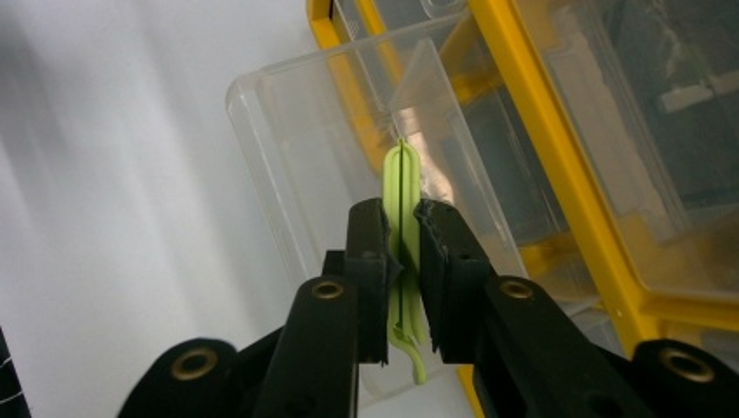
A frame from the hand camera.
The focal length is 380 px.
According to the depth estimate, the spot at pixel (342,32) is 0.306 m from the camera.
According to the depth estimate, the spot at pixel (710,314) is 0.107 m from the camera.
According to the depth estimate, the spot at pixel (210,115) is 0.322 m from the camera.
